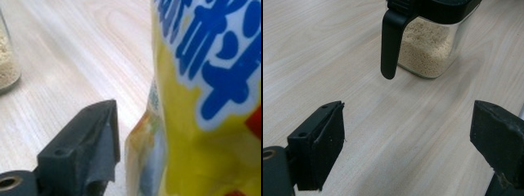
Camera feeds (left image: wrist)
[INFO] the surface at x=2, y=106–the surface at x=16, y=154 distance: 0.044 m
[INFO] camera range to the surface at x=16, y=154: 0.179 m
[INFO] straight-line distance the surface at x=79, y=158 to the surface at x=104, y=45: 0.194 m
